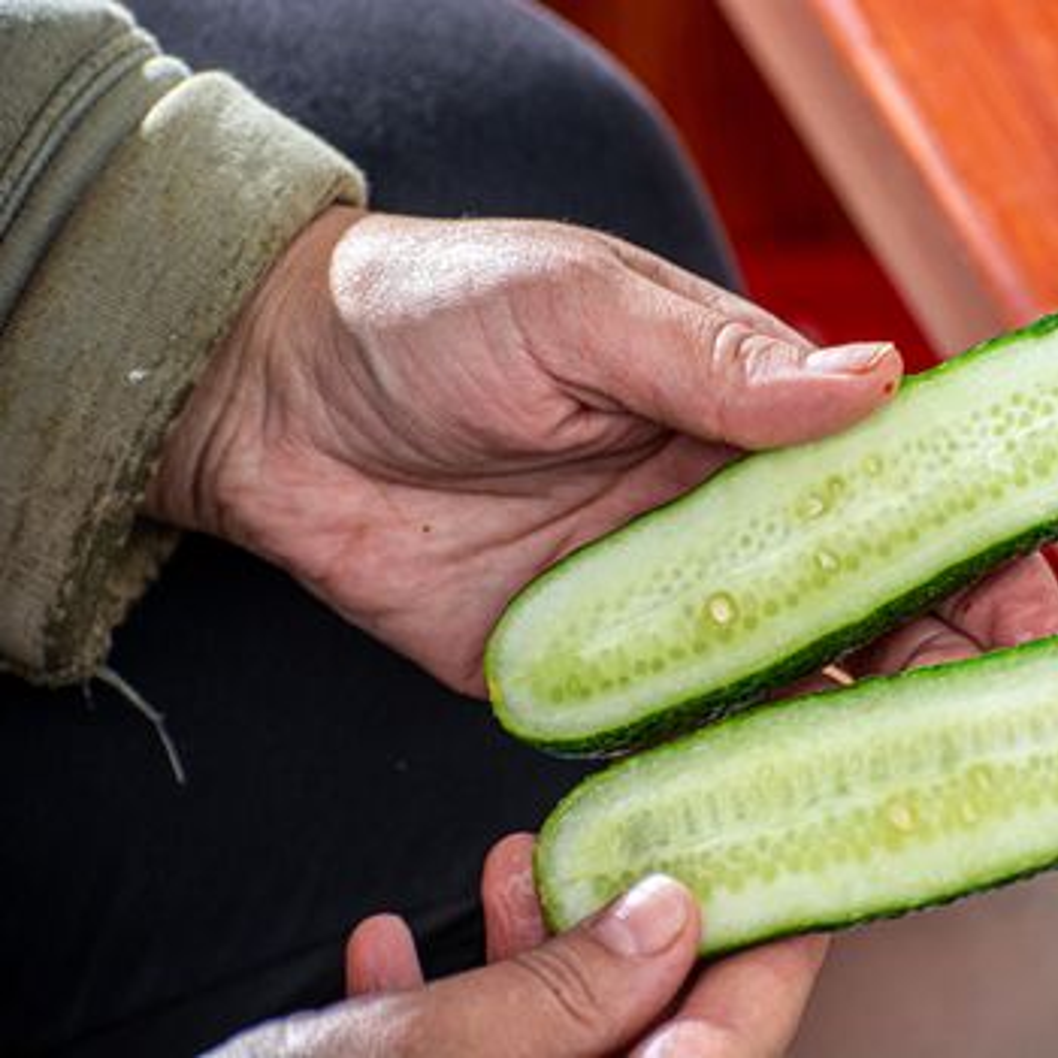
> Estimate how far from the lens the cucumber at x=947, y=778 is. (Unit: metres) Digits only.
0.523
> Estimate how far from the lens the loose thread is. (Unit: metres) Digits only.
0.592
